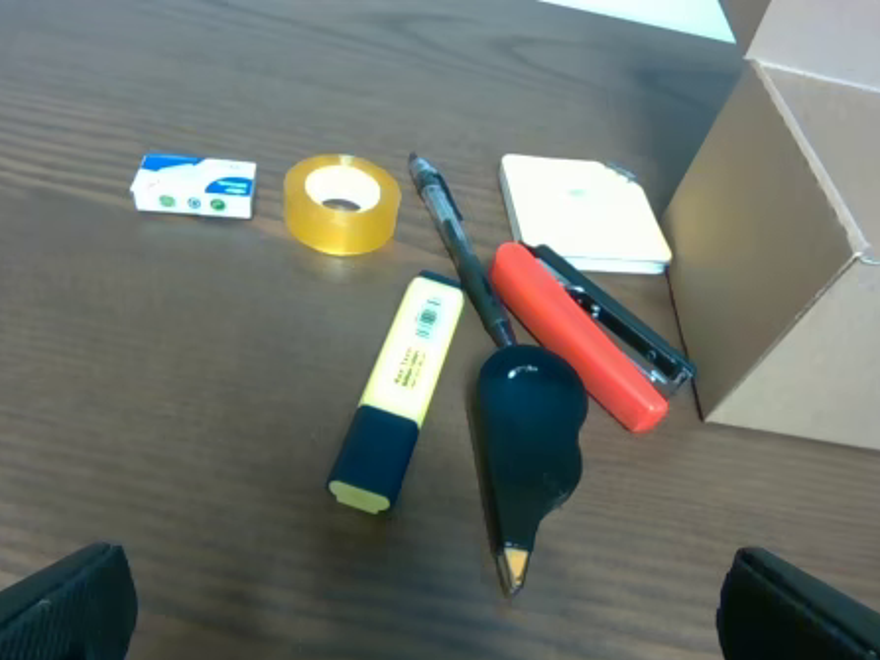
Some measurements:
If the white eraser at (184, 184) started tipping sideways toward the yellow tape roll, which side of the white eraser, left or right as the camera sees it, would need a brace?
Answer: right
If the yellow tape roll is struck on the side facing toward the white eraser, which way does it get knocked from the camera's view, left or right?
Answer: right
